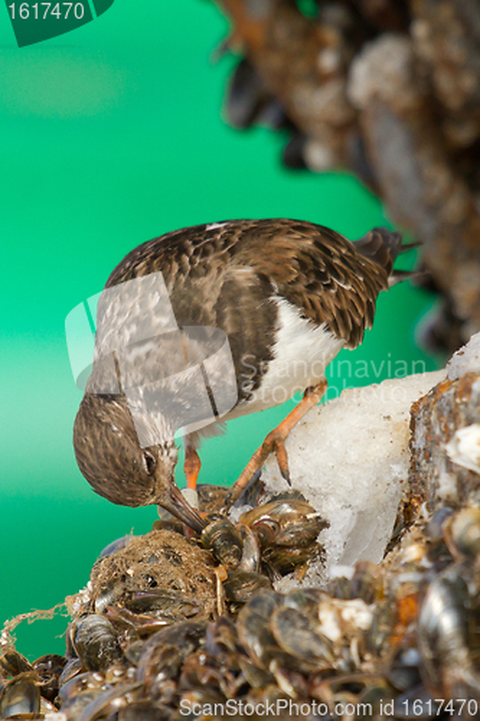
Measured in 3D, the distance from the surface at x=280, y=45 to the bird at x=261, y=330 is 23.6cm.
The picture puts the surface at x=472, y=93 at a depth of 18.4cm.
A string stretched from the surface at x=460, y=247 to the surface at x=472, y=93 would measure 3.4cm.
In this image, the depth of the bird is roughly 41.8cm.
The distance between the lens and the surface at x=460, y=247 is 19.0cm.
